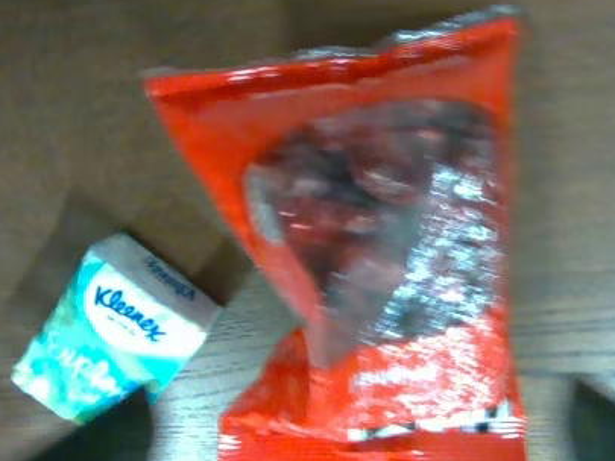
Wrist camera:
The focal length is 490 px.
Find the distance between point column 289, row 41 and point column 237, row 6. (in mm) 21
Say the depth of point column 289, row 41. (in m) 0.170
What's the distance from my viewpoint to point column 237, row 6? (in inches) 6.7
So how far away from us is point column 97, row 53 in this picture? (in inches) 7.4
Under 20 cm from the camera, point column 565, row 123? Yes.
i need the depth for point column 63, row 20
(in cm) 18.8
